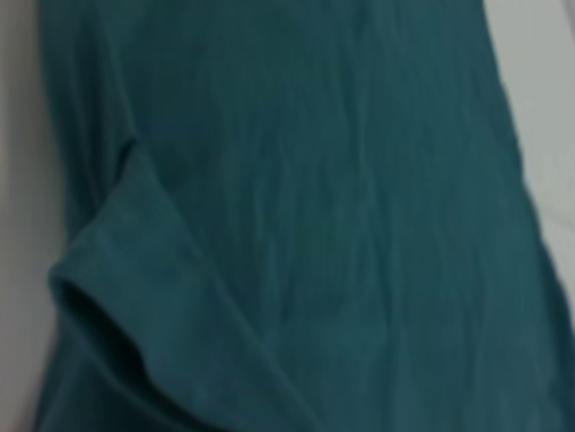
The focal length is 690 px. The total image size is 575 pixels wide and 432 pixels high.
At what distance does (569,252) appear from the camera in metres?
0.640

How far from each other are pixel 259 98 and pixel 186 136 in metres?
0.066

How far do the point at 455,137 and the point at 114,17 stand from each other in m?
0.314

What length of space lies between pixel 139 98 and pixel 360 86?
0.196m

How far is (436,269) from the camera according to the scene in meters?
0.454

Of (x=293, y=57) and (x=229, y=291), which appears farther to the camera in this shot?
(x=293, y=57)

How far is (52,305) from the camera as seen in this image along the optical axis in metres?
0.249

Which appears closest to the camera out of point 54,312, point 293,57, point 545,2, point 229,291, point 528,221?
point 54,312

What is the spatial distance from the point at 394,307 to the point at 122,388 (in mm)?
196

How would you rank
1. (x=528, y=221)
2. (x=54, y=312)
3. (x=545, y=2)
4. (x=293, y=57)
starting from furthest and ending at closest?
1. (x=545, y=2)
2. (x=528, y=221)
3. (x=293, y=57)
4. (x=54, y=312)

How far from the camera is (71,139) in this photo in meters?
0.278

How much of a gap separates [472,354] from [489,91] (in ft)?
0.915

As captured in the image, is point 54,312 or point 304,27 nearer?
point 54,312

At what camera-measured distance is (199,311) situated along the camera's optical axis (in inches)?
11.53

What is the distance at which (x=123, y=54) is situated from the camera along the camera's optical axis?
0.317 metres

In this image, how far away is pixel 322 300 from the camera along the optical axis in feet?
1.178

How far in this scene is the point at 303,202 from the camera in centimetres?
37.6

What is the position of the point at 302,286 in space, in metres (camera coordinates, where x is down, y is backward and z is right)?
(0.036, -0.351, 0.007)

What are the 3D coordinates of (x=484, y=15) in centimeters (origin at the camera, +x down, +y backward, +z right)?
(-19.9, -69.2, 19.5)

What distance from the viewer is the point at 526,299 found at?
0.534 meters

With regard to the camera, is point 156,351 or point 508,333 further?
point 508,333

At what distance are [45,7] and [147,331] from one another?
0.474ft

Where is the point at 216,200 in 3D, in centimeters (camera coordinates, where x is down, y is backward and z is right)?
(-0.7, -32.7, -3.4)
